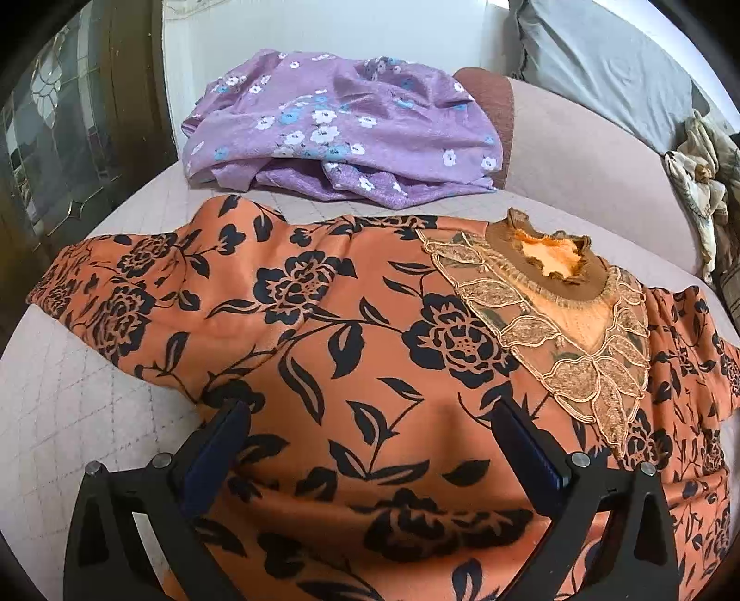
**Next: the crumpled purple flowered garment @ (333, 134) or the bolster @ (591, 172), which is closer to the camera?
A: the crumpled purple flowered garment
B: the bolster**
A

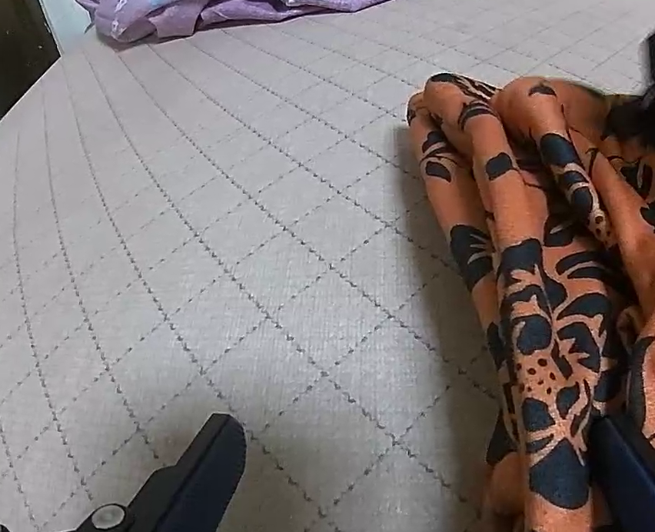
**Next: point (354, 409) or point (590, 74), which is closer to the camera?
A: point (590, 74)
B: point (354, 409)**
B

